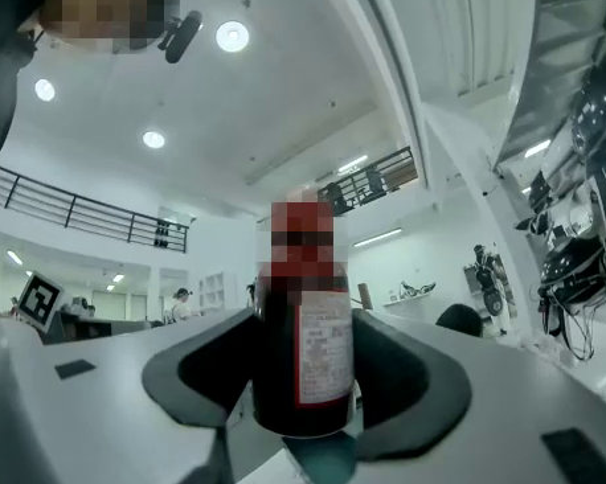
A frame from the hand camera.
> What distance separates the spot at pixel 211,195 from the camera?
Around 6.91 m.
> Could you estimate how far the spot at pixel 371,76 is from the camera?
Around 3.33 m.
> From where the camera stands, is the spot at pixel 324,123 or the spot at pixel 451,208 closer?
The spot at pixel 451,208.
> Let me check the distance from the spot at pixel 139,138 to the spot at pixel 451,208.
Around 8.09 m.
> Let me check the distance from the spot at pixel 211,195 to the spot at pixel 261,205.
Around 2.11 m.
> camera to the spot at pixel 483,310 longer than camera to the spot at pixel 139,138? (yes/no)
No.
> Depth estimate for the spot at pixel 261,205, please.
Around 8.19 m.
